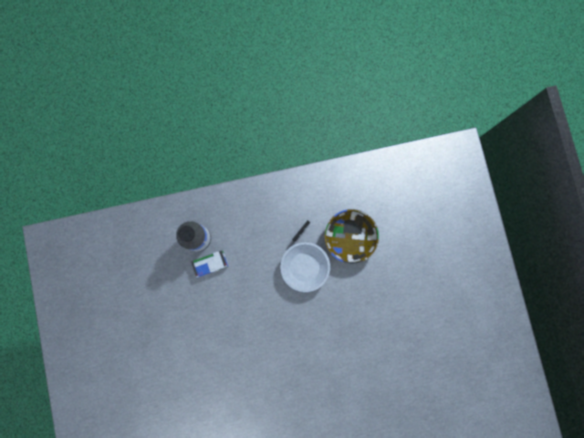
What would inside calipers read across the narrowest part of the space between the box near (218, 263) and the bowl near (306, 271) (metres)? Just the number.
0.11

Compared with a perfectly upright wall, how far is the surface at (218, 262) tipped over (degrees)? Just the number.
89

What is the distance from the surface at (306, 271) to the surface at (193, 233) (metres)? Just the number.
0.25

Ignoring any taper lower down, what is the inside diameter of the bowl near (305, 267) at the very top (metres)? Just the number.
0.09

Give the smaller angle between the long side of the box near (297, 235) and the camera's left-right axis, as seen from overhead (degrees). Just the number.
51

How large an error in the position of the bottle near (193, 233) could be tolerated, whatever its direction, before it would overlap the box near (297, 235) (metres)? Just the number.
0.17

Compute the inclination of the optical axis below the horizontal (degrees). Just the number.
83

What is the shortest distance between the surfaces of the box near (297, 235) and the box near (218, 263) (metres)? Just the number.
0.14

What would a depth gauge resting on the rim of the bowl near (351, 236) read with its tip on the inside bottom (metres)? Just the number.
0.04

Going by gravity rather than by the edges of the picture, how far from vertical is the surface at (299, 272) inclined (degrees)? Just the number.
90

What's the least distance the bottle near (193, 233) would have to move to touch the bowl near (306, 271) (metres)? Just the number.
0.16

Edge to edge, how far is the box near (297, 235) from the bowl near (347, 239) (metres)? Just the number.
0.03

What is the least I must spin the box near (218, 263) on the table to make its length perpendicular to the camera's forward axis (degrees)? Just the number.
20

